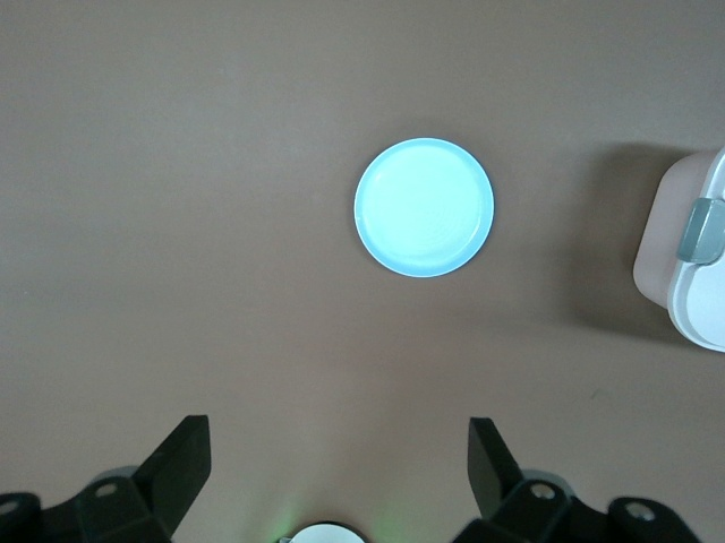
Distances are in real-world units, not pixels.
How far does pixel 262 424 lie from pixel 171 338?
195 millimetres

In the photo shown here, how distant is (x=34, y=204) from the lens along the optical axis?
64.9 centimetres

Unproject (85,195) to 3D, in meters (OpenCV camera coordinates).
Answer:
(-0.412, -0.120, 0.639)

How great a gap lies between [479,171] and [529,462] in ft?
1.462

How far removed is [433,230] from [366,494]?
439 mm

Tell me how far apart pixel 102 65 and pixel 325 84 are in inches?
12.29

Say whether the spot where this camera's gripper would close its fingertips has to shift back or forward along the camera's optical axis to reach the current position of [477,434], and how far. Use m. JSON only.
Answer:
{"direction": "back", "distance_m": 0.028}

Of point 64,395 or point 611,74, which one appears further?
point 64,395

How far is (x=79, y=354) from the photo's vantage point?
0.695 metres

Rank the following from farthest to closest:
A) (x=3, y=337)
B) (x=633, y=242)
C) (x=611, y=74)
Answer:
1. (x=3, y=337)
2. (x=633, y=242)
3. (x=611, y=74)

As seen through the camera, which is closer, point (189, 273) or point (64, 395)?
point (189, 273)

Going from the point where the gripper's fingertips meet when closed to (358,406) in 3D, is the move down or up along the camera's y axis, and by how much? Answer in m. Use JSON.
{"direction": "down", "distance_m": 0.138}

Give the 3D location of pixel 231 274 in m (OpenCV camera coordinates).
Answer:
(-0.198, -0.003, 0.646)

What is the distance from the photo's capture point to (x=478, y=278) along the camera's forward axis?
61.7 centimetres

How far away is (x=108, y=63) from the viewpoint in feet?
1.963

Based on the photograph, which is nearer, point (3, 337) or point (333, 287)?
point (333, 287)

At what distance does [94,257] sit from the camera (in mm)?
658

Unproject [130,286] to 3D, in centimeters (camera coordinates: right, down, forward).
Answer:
(-35.7, 1.6, 66.3)

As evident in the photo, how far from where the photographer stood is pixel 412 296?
0.631 metres

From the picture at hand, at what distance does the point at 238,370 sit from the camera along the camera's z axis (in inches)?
26.67

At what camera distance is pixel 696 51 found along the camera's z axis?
0.537 m

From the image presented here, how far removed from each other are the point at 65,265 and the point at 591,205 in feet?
2.528

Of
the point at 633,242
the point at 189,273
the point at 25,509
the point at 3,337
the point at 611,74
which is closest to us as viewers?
the point at 25,509

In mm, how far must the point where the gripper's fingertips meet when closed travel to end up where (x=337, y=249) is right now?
473

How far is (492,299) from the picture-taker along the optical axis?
0.622 meters

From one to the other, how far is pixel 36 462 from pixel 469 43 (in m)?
0.945

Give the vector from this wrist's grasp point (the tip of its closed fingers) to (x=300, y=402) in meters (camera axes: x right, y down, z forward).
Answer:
(-0.091, 0.133, 0.515)
